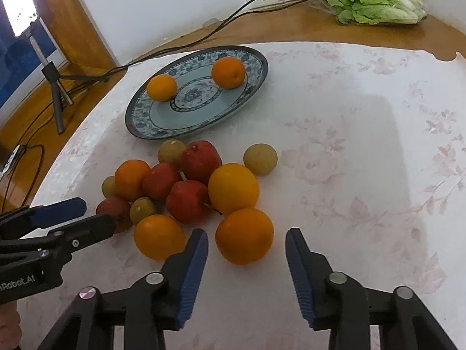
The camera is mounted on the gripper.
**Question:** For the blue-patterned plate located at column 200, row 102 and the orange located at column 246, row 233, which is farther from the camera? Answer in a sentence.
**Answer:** Comparing the orange located at column 246, row 233 and the blue-patterned plate located at column 200, row 102, the more distant object is the blue-patterned plate.

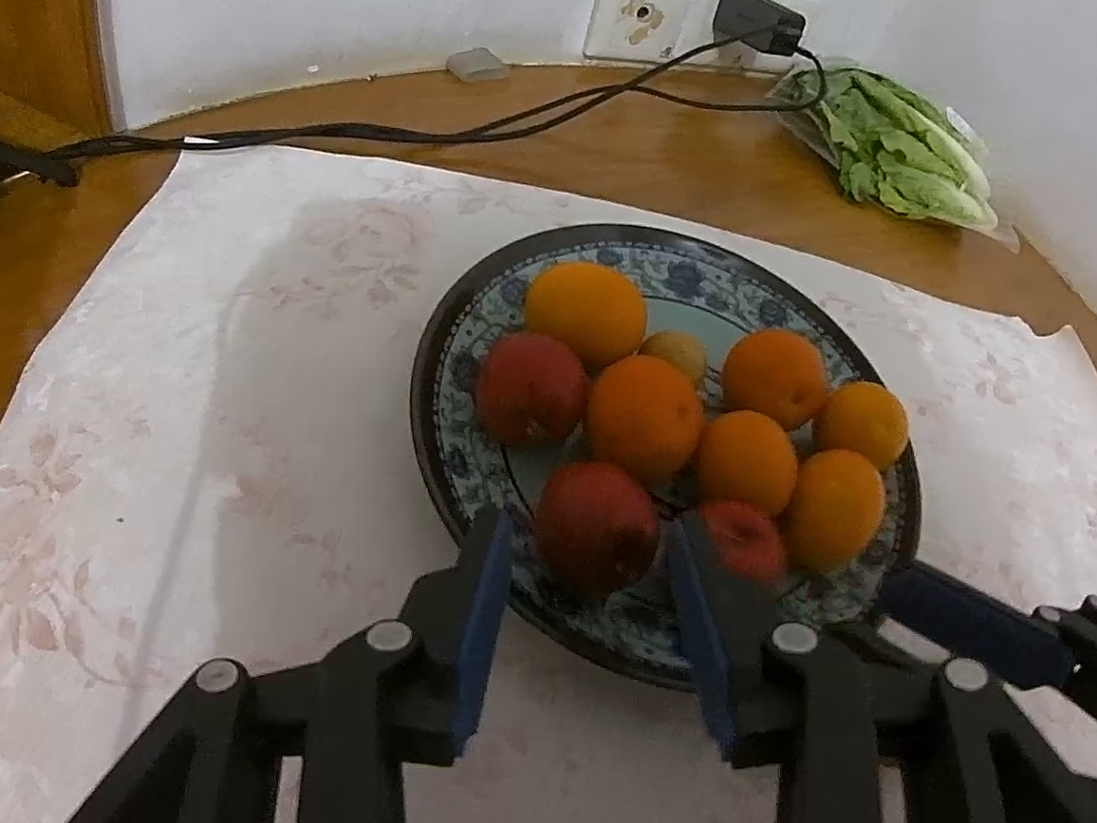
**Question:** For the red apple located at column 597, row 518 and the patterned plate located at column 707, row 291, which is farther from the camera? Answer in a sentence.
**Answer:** Comparing the patterned plate located at column 707, row 291 and the red apple located at column 597, row 518, the more distant object is the patterned plate.

